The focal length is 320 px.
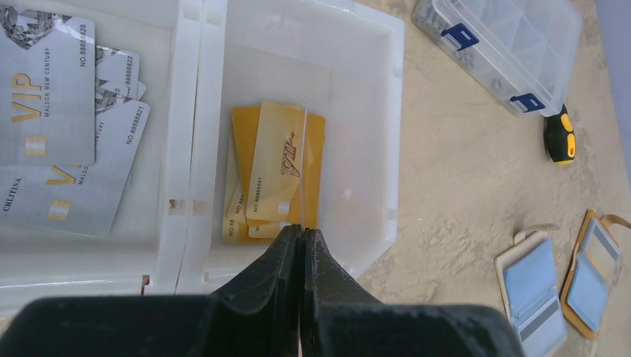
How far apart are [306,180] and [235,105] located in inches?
2.97

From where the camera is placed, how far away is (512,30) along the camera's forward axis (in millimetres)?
318

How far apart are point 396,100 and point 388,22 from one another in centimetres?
4.8

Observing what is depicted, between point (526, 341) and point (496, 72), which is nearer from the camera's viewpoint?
point (496, 72)

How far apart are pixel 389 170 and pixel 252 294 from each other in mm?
142

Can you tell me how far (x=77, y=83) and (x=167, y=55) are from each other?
5.5 cm

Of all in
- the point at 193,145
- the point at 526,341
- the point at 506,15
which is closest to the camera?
the point at 193,145

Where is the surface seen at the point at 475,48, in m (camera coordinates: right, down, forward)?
(0.148, -0.127, 0.304)

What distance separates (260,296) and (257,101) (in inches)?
7.31

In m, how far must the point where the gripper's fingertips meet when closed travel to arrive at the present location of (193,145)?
0.06

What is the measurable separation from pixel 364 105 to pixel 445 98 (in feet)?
0.51

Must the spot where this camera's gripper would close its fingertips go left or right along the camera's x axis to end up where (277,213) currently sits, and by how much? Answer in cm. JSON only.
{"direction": "left", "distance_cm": 2.4}

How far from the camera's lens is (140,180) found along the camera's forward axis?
0.20m

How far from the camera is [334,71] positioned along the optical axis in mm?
249

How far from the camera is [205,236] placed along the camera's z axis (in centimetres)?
14.8

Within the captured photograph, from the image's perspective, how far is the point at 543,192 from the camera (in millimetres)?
412

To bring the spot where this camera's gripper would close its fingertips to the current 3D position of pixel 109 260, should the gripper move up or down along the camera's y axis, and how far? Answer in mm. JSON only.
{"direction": "down", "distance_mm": 18}

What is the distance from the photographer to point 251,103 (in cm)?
23.2

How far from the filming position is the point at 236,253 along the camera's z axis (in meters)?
0.21

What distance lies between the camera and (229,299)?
6.8 centimetres

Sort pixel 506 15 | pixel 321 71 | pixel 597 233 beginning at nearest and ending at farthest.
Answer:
pixel 321 71 → pixel 506 15 → pixel 597 233

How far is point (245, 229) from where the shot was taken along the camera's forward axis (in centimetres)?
22.8

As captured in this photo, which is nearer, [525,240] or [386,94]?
[386,94]

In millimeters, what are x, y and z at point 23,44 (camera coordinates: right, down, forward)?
(-161, -74, 172)

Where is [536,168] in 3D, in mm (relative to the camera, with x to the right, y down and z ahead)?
(278, -17, 407)

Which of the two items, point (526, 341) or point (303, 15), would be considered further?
point (526, 341)

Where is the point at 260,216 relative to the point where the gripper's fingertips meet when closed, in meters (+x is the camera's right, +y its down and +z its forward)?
(-0.035, 0.001, 0.081)
